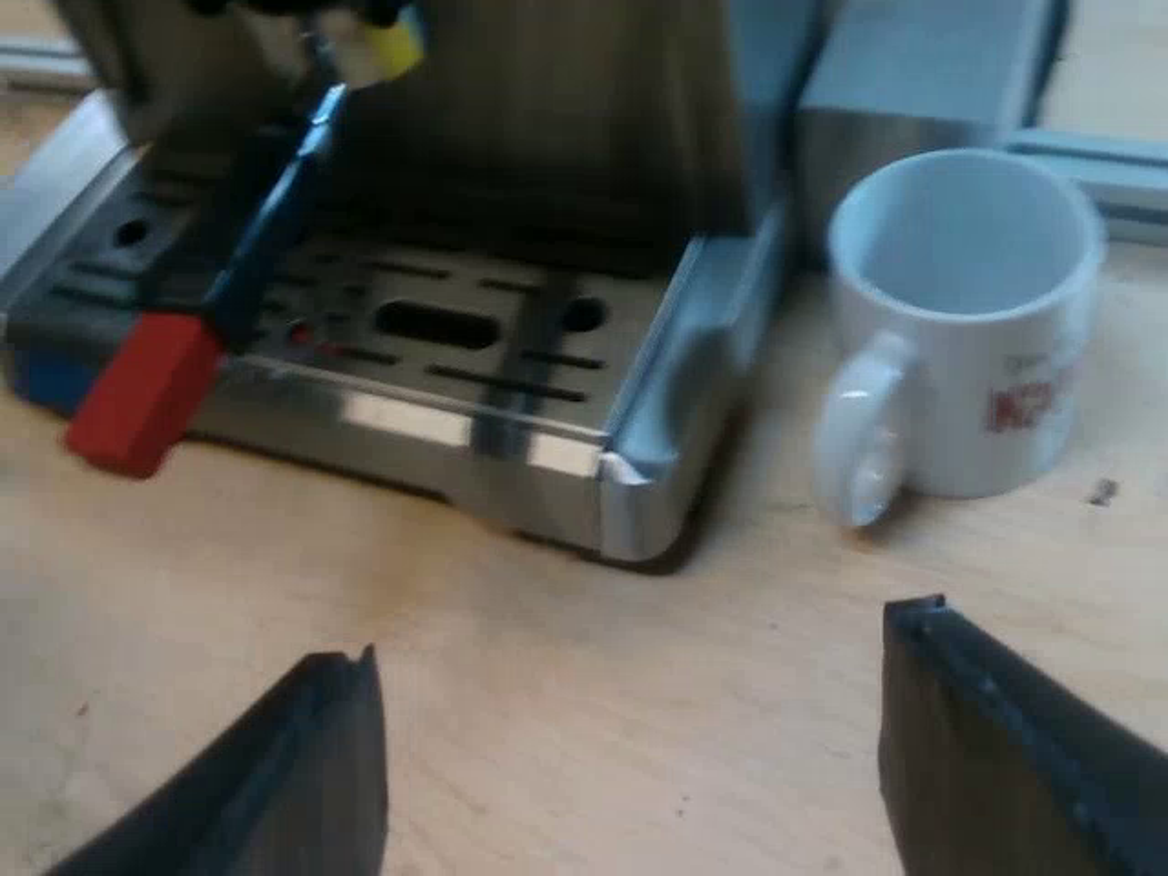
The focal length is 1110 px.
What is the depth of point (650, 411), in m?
0.391
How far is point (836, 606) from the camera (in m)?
0.393
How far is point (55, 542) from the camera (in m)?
0.475
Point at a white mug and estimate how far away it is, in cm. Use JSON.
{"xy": [968, 320], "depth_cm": 33.9}
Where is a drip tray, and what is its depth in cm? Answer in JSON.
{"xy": [457, 338], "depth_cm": 43.6}
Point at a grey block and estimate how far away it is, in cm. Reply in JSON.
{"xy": [922, 92], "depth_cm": 42.8}
